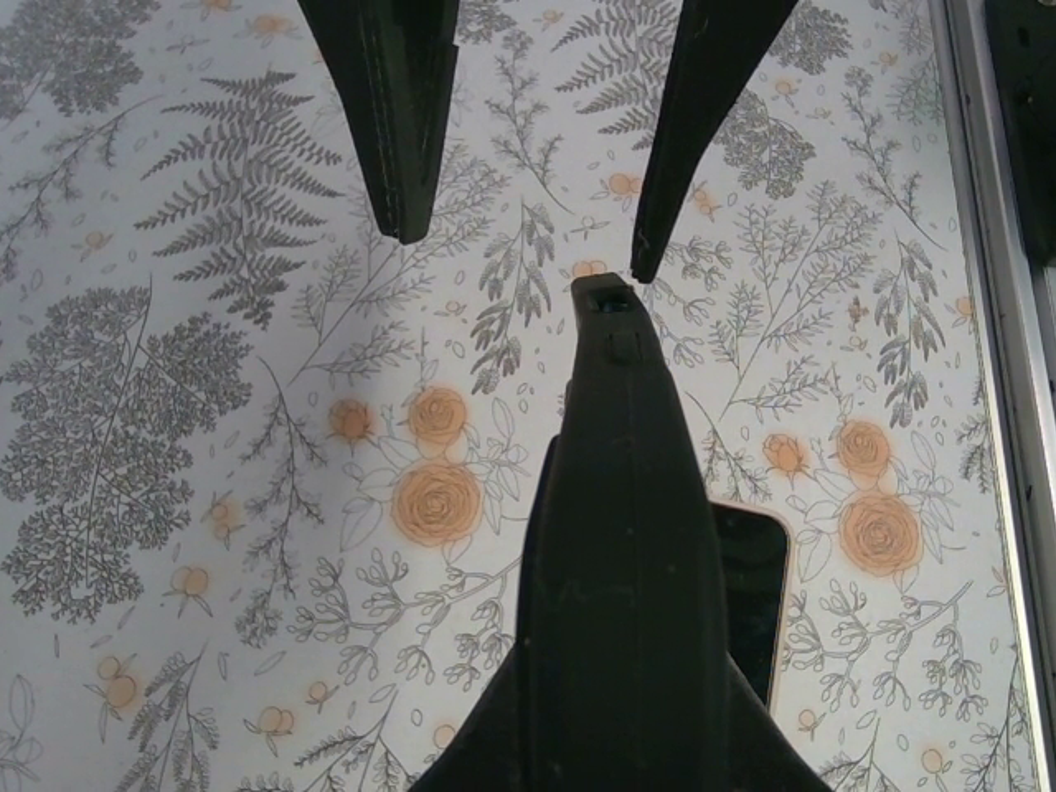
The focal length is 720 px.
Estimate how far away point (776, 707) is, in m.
0.300
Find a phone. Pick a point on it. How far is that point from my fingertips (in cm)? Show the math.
Where the fingertips would meet: at (617, 652), depth ≈ 9.5 cm
Phone: at (753, 532), depth ≈ 31.6 cm
Forward = object depth - fingertip depth = 31.6 - 9.5 = 22.1 cm
Right of the fingertips ≈ 6.4 cm
Down from the fingertips ≈ 2.6 cm
Total distance = √(forward² + right² + down²) = √(22.1² + 6.4² + 2.6²) = 23.2 cm
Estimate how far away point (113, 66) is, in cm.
38.5
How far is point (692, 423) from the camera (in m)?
0.341
